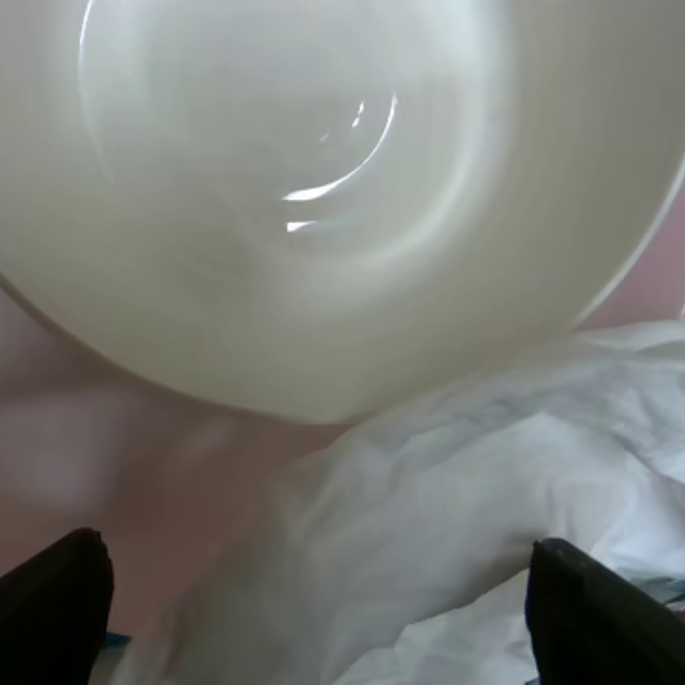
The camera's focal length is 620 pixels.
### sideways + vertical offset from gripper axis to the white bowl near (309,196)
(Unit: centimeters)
left by 0.2, up by 4.2

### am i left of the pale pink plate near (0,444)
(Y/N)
N

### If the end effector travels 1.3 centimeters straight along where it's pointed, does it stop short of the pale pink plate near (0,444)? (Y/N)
Y

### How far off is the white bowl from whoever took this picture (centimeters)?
13.2

